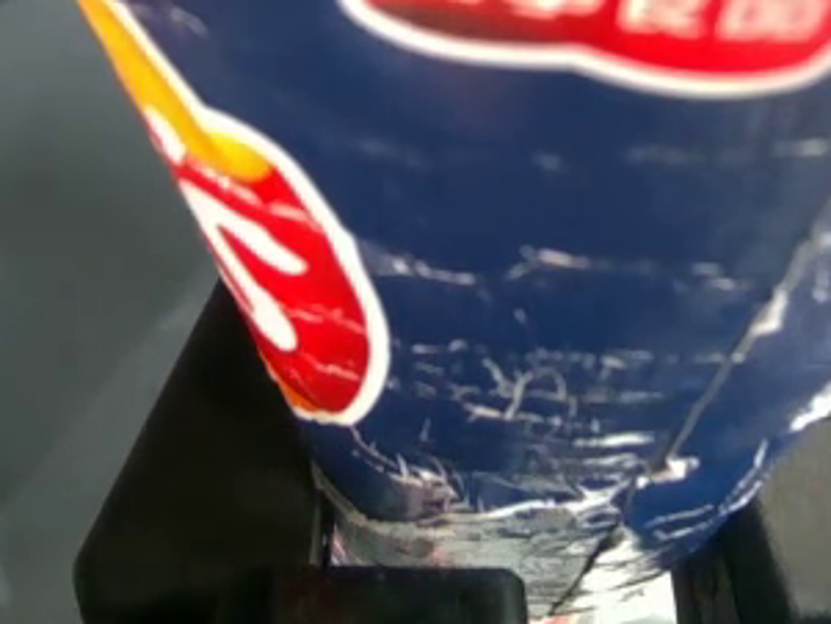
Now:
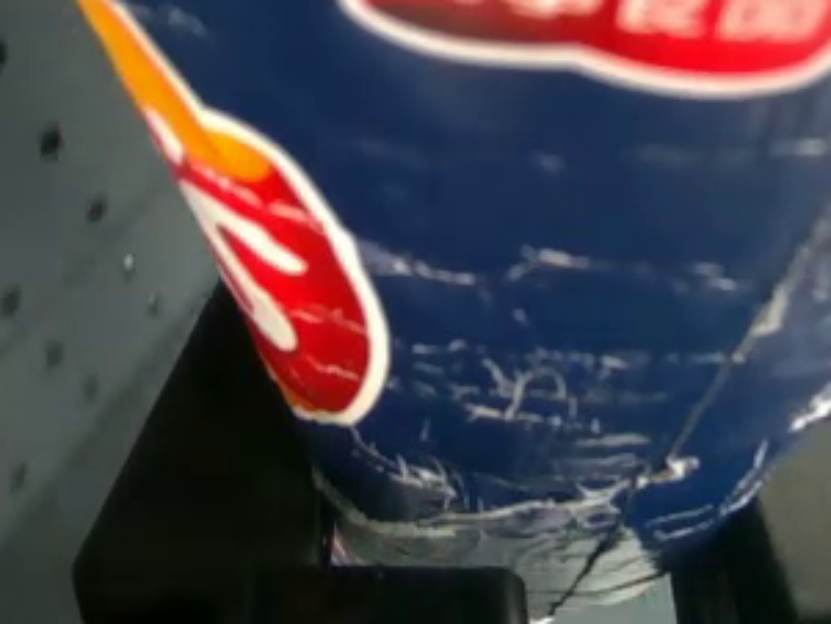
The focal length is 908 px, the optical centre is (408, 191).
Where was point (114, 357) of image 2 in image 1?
out of view
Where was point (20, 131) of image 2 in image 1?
out of view
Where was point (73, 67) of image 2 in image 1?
out of view
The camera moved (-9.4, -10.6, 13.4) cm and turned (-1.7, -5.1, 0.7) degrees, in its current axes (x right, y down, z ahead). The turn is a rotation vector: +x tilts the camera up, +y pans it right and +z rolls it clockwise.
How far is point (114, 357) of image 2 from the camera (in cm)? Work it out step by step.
Same point in image 1: out of view, so can't triangulate
Estimated depth ~ 21.9 cm
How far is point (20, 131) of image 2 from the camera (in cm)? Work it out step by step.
Same point in image 1: out of view, so can't triangulate
Estimated depth ~ 15.8 cm
